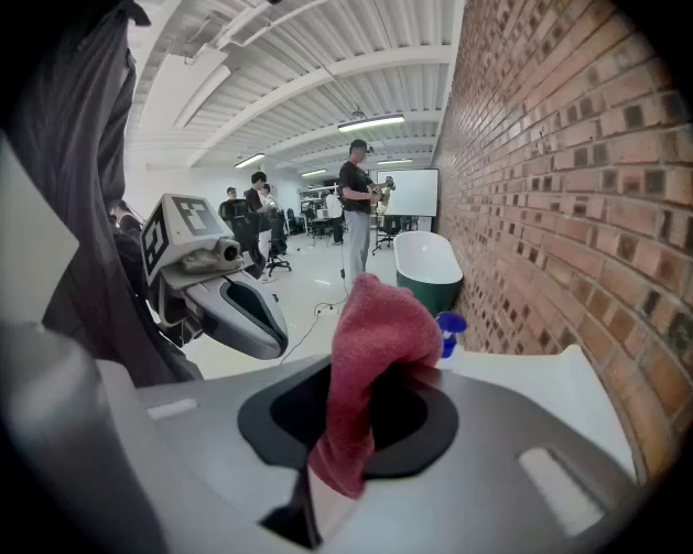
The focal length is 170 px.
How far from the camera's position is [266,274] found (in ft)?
9.206

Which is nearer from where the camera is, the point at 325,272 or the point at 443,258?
the point at 443,258

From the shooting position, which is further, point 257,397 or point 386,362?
point 386,362

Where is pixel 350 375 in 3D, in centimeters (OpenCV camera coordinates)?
(0.2, 5.0, 7.8)

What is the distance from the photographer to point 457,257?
1.428m

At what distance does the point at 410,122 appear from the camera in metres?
2.705

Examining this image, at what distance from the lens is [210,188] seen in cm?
338.2

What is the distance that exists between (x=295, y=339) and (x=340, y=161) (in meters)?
5.135

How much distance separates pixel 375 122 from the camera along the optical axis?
7.382 ft

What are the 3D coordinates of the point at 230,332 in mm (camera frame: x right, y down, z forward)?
(-95, 46, 119)

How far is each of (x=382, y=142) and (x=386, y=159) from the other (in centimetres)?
76.4

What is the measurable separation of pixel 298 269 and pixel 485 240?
272.0 centimetres

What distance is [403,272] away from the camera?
1.365m

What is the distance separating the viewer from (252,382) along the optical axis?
0.062 meters

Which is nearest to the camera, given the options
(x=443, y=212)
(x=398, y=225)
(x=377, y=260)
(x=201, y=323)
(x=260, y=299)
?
(x=201, y=323)

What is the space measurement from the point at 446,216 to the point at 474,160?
1.228 meters

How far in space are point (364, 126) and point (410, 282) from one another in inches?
117.58

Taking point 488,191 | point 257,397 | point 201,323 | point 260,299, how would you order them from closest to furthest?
point 257,397 → point 201,323 → point 260,299 → point 488,191

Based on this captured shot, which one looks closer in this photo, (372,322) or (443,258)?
(372,322)

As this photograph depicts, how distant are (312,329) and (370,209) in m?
1.496

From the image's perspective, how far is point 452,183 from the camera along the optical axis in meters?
1.688

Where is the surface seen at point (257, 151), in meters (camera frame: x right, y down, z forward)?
(-2.461, -3.430, 3.618)

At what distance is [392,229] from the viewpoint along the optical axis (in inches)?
143.18
